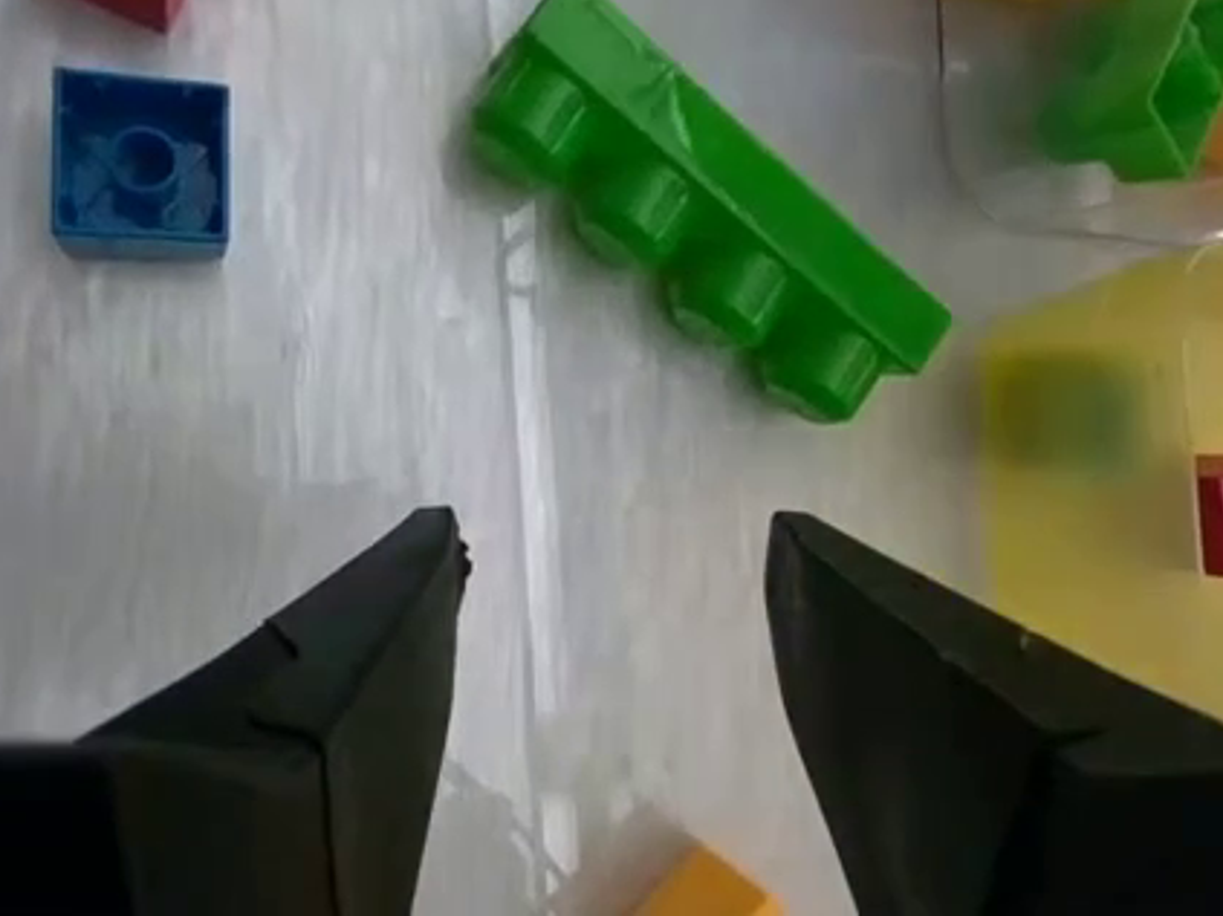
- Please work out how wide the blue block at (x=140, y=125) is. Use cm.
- 3.2 cm or so.
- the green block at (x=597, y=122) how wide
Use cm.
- I'd estimate 3.8 cm.
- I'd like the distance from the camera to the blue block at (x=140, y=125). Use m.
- Roughly 0.181 m from the viewpoint.
